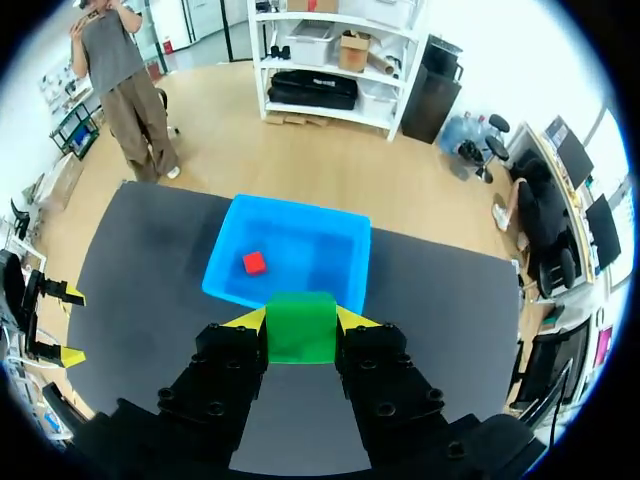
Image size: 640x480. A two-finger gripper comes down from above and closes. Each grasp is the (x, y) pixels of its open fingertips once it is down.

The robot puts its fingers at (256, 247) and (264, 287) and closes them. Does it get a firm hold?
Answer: Yes

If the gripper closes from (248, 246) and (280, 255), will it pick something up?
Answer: No

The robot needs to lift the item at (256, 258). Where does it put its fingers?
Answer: [[243, 272], [271, 262]]

